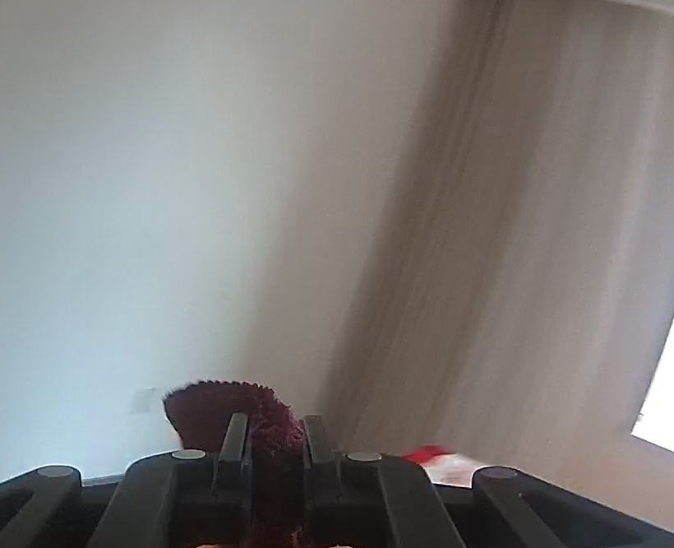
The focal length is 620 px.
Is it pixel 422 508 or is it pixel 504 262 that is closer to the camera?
pixel 422 508

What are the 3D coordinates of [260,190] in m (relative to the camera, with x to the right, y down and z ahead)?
(-0.251, -0.278, 2.036)

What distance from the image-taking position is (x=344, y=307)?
2.798m

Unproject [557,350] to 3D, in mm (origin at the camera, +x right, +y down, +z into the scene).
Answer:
(951, 323, 2523)

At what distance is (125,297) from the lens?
1677 millimetres

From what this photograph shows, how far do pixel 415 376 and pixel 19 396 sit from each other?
1.795 m

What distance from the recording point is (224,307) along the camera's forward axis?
206.8 centimetres

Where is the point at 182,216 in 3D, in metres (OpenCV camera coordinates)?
(-0.449, -0.169, 1.767)

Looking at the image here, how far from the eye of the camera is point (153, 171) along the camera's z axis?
161.2 centimetres

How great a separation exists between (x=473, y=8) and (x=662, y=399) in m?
2.033

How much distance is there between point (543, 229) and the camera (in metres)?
2.606

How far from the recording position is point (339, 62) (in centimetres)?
216.5

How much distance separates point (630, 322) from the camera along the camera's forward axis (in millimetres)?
2471

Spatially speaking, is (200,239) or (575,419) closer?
(200,239)

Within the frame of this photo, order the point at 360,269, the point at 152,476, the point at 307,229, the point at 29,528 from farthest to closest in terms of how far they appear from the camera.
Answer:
the point at 360,269 > the point at 307,229 > the point at 152,476 > the point at 29,528

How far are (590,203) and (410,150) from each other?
0.874 metres

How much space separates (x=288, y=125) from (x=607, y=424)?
71.45 inches

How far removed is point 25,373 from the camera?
4.732 ft

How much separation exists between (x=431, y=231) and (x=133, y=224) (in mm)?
1562

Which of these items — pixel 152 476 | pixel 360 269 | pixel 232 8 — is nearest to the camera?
pixel 152 476

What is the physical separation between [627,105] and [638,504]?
173.5 cm

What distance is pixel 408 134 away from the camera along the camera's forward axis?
9.186ft

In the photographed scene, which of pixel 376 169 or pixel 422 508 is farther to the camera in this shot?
pixel 376 169
